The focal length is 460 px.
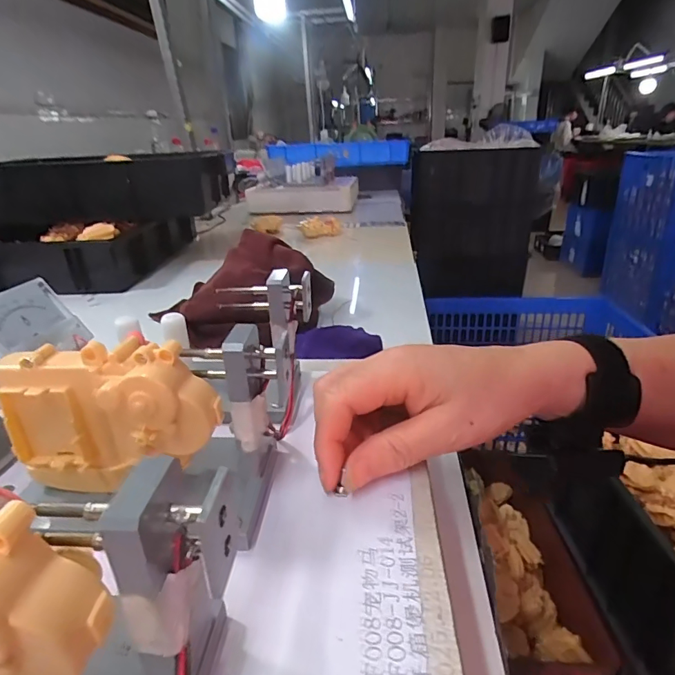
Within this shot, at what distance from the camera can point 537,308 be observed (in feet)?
5.404

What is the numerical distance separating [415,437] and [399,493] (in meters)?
0.029

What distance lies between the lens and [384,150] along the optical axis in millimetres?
1931

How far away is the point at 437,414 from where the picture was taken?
23.5 cm

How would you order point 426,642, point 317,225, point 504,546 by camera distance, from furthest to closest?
point 317,225 > point 504,546 > point 426,642

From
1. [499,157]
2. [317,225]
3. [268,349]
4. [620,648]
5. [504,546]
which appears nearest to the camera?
[268,349]

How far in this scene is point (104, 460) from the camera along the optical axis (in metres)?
0.220

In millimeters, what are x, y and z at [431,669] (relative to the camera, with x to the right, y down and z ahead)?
(32, 112, 154)

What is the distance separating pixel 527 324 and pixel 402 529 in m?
1.619

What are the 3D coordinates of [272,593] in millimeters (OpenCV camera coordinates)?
(-26, 102, 183)

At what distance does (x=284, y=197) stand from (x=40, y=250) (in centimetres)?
73.1

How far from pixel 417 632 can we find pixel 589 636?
850 millimetres

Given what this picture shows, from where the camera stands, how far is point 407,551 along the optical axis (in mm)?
198

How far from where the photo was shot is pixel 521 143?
198.7 centimetres

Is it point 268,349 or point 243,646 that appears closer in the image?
point 243,646

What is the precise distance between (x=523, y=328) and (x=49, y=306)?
5.296 feet

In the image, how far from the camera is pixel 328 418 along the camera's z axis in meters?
0.232

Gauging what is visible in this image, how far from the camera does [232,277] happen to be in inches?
21.97

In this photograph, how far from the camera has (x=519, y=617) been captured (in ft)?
2.612

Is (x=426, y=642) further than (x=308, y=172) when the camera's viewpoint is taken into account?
No

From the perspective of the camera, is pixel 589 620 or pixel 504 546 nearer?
pixel 589 620

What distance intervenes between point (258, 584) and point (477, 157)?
212.8 centimetres

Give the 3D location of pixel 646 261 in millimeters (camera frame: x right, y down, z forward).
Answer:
(1568, -387, 2324)
